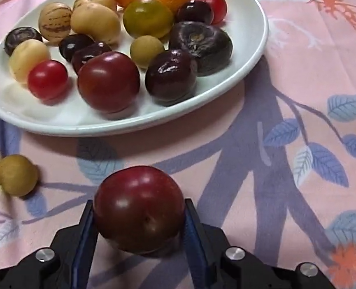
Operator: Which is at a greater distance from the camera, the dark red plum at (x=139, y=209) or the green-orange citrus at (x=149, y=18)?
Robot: The green-orange citrus, I'd say.
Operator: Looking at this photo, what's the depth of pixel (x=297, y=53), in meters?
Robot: Somewhere near 0.194 m.
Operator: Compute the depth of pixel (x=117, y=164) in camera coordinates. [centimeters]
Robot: Estimated at 15.2 cm.
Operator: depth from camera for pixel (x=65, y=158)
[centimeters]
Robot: It's about 15.5 cm away.
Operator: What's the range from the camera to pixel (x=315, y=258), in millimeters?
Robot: The depth is 110 mm.
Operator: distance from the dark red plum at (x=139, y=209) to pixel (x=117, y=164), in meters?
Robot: roughly 0.061 m
